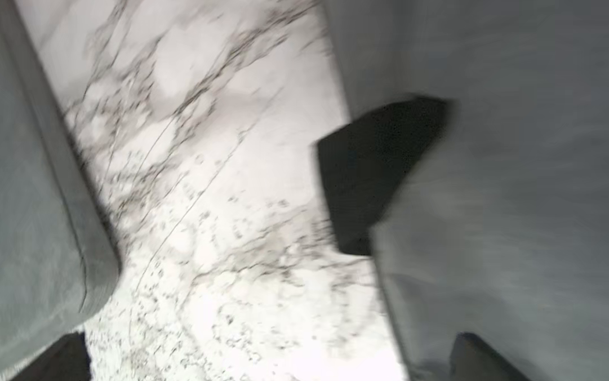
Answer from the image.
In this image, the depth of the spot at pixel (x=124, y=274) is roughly 0.264 m.
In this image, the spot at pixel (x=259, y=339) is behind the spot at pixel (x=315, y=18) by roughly 0.037 m.
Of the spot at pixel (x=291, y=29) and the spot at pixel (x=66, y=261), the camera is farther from the spot at pixel (x=66, y=261).
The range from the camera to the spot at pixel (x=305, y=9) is 0.195 m.
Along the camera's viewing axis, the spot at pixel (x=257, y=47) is 0.206 m out.
